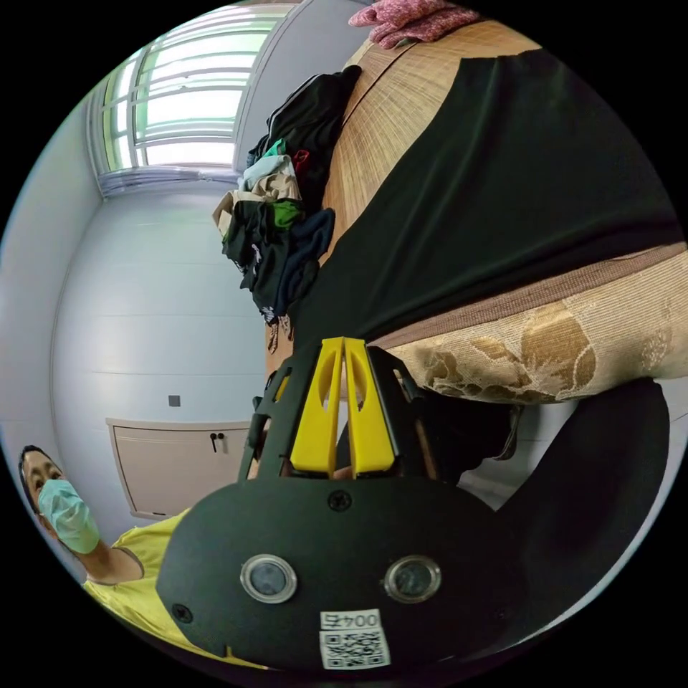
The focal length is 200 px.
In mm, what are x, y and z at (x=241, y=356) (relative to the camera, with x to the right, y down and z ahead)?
(-884, 59, 1650)

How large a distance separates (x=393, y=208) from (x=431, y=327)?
183 millimetres

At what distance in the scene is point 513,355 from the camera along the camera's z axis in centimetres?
13.1

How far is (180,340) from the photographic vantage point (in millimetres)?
1423

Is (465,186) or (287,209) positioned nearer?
(465,186)

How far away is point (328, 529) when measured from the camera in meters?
0.04

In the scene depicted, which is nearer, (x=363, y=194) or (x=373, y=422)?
(x=373, y=422)

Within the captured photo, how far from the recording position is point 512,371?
0.14 meters

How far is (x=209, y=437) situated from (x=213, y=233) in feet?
6.64

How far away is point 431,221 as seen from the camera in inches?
7.33

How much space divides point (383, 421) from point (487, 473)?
737 mm

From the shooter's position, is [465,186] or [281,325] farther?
[281,325]

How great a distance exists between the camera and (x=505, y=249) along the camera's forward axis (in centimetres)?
11.8

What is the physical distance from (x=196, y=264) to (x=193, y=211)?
800mm

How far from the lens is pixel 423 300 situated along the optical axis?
7.74 inches

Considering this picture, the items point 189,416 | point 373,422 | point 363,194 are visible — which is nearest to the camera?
point 373,422

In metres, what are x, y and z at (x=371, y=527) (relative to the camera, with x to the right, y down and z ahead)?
(0.007, 0.044, 0.039)

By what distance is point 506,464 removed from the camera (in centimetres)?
44.9

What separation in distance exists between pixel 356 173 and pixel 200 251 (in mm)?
2020

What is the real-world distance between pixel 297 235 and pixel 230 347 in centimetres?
140.4

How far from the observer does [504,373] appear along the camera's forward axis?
14.4 centimetres

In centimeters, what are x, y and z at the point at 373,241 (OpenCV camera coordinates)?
(4.8, -16.9, 28.6)

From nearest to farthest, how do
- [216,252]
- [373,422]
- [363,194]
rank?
[373,422] → [363,194] → [216,252]
